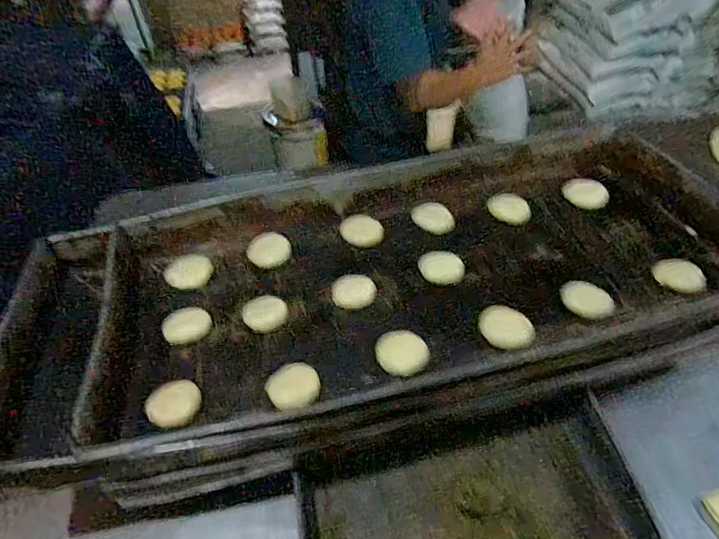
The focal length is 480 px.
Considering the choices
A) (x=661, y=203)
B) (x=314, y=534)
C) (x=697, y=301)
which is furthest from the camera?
(x=661, y=203)

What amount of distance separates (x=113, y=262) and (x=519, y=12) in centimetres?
205.5

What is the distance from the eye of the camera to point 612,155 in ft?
2.485

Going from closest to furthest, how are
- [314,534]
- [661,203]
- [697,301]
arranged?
[314,534] → [697,301] → [661,203]

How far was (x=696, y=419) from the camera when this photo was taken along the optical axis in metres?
0.584

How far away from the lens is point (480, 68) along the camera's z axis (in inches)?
45.92

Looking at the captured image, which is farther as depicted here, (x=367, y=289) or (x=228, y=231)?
(x=228, y=231)

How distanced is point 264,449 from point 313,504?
0.087 metres

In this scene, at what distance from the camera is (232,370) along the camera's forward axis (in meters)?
0.587

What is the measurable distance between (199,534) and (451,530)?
11.58 inches

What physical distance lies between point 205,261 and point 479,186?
0.430 meters

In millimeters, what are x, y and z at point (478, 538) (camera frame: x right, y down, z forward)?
(135, 304, 539)

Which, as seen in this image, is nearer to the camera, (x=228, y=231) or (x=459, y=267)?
(x=459, y=267)

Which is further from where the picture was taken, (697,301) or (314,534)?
(697,301)

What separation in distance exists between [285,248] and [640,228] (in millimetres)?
504

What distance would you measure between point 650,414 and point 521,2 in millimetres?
1964

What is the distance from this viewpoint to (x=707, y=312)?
60.2 cm

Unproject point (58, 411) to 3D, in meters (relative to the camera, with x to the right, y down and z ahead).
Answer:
(-0.347, 0.164, 0.550)

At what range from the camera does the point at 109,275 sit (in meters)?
0.613

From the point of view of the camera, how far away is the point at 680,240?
25.23 inches

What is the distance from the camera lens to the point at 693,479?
1.826 ft

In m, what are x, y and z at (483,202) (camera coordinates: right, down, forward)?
(0.193, -0.104, 0.744)

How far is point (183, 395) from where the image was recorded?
0.530m
